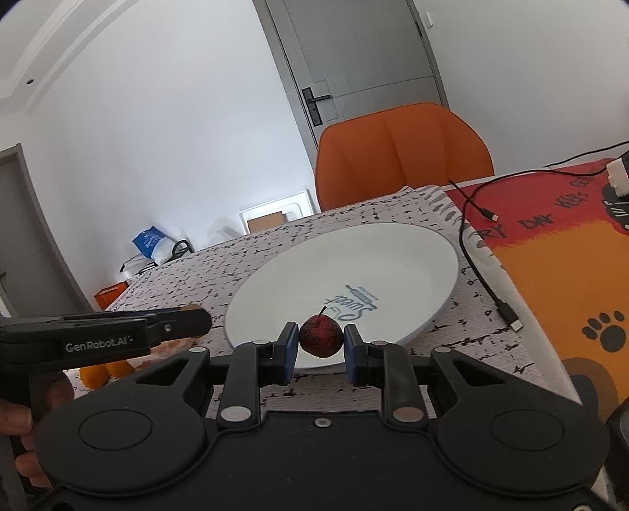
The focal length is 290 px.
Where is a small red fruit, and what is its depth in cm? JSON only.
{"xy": [319, 334], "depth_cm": 12.5}
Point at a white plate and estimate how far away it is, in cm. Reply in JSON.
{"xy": [385, 279], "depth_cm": 27.7}
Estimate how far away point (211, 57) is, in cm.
138.1
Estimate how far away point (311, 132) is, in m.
1.57
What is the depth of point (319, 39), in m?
1.31
